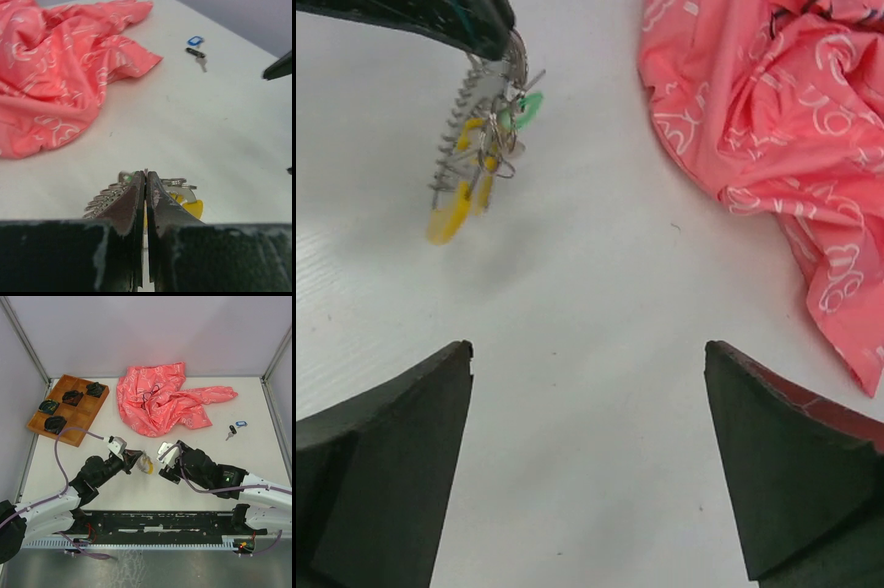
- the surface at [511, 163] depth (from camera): 13 inches.
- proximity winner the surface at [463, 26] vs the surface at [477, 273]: The surface at [463, 26].
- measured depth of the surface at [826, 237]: 14 inches.
